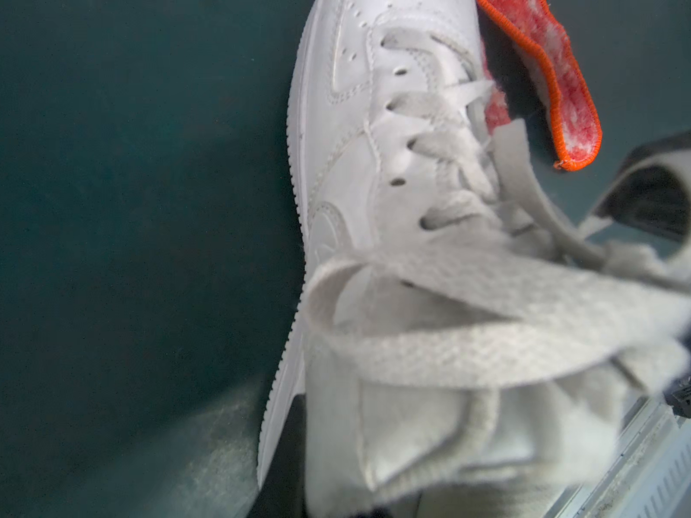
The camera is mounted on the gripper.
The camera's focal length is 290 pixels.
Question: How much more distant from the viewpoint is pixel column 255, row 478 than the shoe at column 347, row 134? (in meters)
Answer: 0.044 meters

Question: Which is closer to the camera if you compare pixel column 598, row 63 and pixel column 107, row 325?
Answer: pixel column 107, row 325

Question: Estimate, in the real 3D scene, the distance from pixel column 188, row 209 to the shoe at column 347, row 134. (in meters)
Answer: 0.088 meters

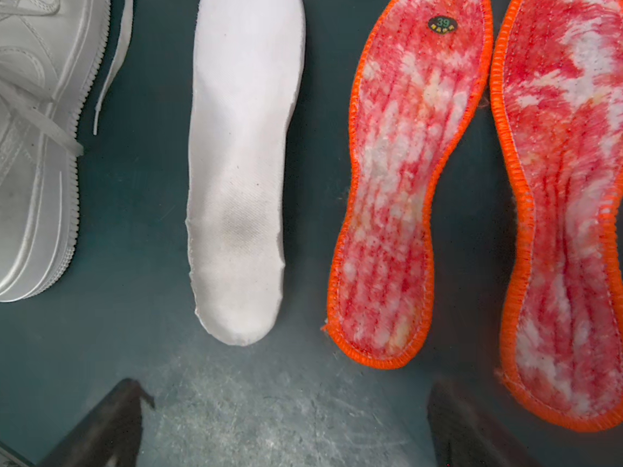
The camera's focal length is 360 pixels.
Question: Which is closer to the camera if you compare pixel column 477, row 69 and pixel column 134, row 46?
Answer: pixel column 477, row 69

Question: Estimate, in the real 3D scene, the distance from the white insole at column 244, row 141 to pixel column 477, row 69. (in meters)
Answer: 0.147 meters

